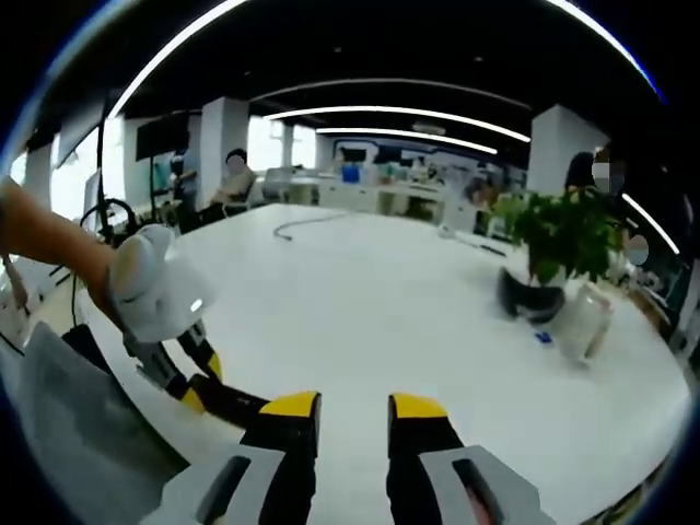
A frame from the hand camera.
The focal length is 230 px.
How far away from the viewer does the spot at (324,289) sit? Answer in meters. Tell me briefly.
Around 0.46m.
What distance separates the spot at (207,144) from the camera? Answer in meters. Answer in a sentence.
The spot at (207,144) sits about 2.89m away.
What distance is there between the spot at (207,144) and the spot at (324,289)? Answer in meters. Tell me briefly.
Around 4.18m.
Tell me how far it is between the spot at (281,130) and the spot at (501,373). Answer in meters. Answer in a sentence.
They're about 6.29m apart.
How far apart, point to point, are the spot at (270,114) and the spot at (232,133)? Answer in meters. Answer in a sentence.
I get 1.69m.
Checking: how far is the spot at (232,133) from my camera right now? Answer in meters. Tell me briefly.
Estimated at 3.02m.
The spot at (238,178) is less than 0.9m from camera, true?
No.
